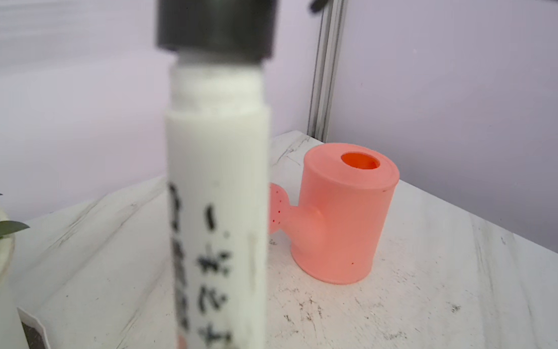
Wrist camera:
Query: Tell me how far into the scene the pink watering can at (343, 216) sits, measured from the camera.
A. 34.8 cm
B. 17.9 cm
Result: A
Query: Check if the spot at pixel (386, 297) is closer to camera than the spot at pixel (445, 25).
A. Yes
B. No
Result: A
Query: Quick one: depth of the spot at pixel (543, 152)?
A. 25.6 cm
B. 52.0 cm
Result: B
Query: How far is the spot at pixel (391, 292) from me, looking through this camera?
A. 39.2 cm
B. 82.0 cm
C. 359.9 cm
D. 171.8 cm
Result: A
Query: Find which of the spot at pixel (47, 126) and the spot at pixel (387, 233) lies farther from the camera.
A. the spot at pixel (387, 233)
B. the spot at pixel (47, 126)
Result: A
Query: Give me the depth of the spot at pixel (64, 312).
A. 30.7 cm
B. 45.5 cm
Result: A
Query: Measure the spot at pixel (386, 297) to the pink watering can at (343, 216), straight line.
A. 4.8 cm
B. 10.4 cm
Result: B
